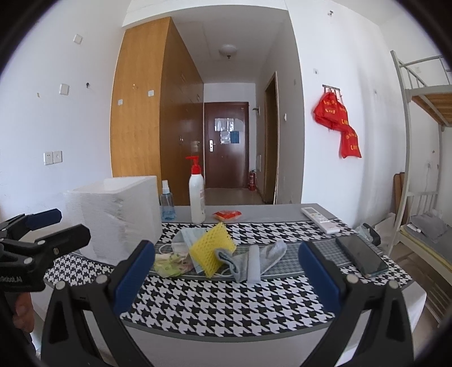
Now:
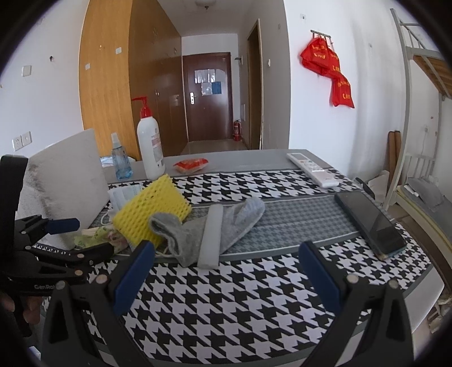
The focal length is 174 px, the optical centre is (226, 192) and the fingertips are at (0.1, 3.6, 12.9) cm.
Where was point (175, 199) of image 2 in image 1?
[228, 239]
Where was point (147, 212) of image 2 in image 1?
[212, 246]
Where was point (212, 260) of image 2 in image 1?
[256, 278]
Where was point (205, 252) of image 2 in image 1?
[251, 274]
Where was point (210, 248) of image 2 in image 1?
[254, 272]
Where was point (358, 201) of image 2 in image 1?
[353, 241]
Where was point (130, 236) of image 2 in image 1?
[202, 262]
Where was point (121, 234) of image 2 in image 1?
[191, 260]
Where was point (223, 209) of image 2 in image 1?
[259, 249]
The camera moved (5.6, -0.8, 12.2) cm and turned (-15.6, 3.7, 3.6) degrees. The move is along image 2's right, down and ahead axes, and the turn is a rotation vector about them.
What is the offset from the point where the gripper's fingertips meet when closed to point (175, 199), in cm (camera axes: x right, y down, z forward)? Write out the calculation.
Same point in image 1: (228, 239)
Lens distortion: small
Without the rotation = (228, 239) rotated by (15.6, -3.7, -3.6) degrees = (218, 191)
Disparity in x = 218 - 175 = 43 px
Pixels from centre = 218 - 226 = -8 px
Depth = (focal length * move right - pixels from centre * move ahead) / disparity = (174 * 5.6 - (-8) * 12.2) / 43 = (974.4 - (-97.6)) / 43 = 1072 / 43 = 24.9 cm
Right of the camera ≈ -7.5 cm
Down from the camera ≈ 1.0 cm
From the fingertips = (right, down, depth) - fingertips = (-7.5, 1.0, 24.9) - (0.1, 3.6, 12.9) = (-7.6, -2.6, 12.0) cm
Would the fingertips close on that exact spot? no
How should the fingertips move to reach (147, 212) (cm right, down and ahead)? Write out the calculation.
Same point in image 1: (212, 246)
Lens distortion: too large to triangulate
Estimated depth ≈ 19.9 cm
Right of the camera ≈ -9.7 cm
Down from the camera ≈ 2.5 cm
From the fingertips = (right, down, depth) - fingertips = (-9.7, 2.5, 19.9) - (0.1, 3.6, 12.9) = (-9.8, -1.1, 7.0) cm
Would the fingertips close on that exact spot? no
